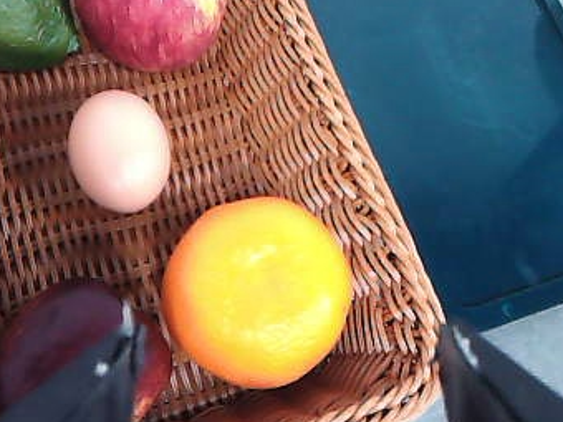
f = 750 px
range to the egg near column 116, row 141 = 0.32 metres
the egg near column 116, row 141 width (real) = 0.04 metres
